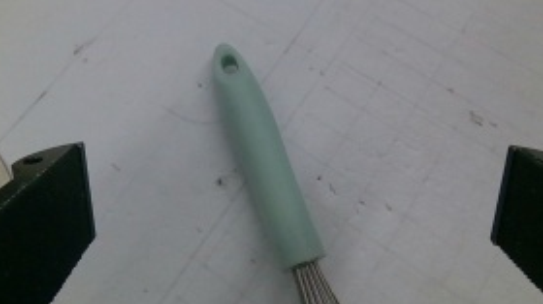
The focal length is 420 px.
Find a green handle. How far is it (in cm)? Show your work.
Position in the image: (256, 144)
Edge pixels: (240, 163), (283, 146)
Size in the image = sqrt((283 - 240)**2 + (163 - 146)**2) = 46 px
True size ~ 2.3 cm
Depth = focal length * true size / size in the image = 420 * 2.3 / 46 = 21.0 cm
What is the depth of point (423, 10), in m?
0.26
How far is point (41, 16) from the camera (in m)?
0.26
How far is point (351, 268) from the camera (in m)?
0.21
